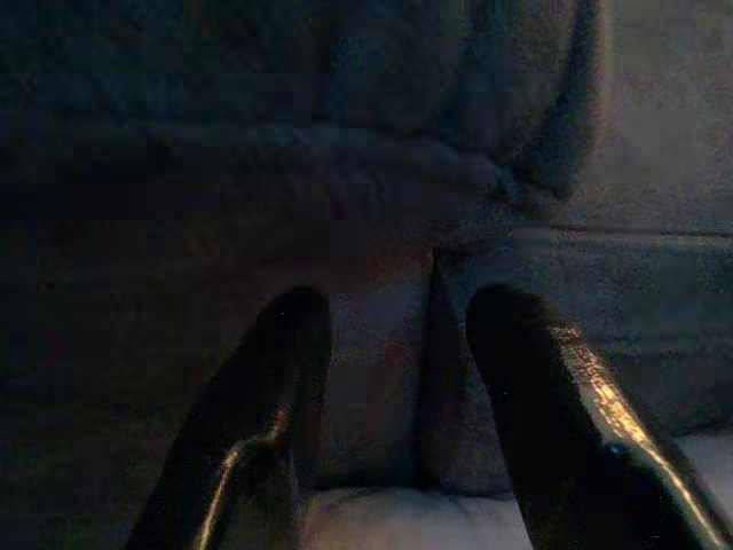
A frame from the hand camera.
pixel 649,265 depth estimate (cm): 15.0
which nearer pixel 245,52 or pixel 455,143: pixel 245,52
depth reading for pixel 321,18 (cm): 6.7
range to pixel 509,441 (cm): 8.0
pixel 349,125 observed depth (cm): 7.6
